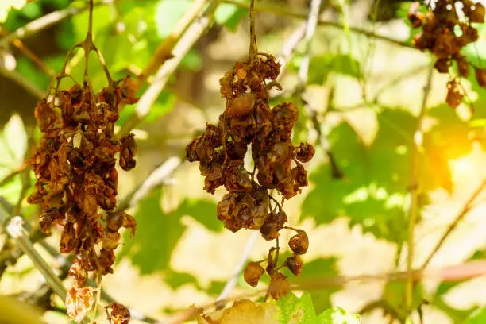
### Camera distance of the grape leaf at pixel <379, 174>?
31.8 inches.

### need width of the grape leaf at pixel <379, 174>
4.1 inches.

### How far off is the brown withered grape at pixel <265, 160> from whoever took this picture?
18.0 inches.

